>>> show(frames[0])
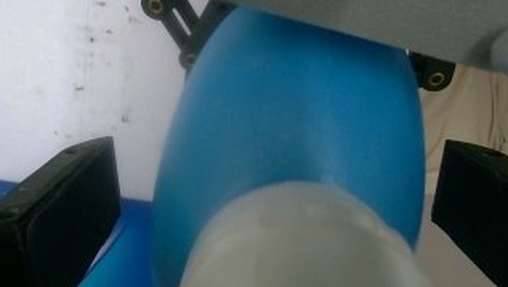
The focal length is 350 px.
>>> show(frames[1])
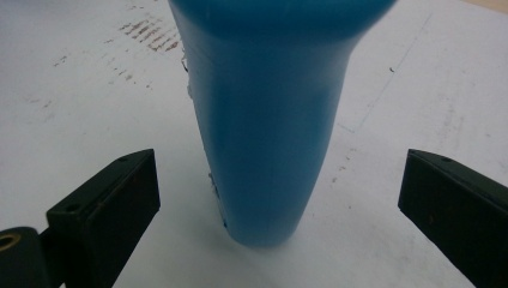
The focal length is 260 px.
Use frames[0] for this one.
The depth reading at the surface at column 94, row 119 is 32.3 centimeters.
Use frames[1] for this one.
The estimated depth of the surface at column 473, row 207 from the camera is 6.6 centimeters.
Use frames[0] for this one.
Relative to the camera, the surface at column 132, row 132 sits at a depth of 32.8 centimeters.
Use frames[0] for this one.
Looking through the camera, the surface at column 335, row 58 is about 8.2 centimeters away.
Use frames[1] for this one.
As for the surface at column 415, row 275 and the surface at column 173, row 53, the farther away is the surface at column 173, row 53.
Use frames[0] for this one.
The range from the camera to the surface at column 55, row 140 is 32.7 centimeters.
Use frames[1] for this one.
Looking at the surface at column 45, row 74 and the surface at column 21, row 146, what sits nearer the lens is the surface at column 21, row 146.
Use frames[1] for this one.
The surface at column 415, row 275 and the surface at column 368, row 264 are 2.5 centimeters apart.
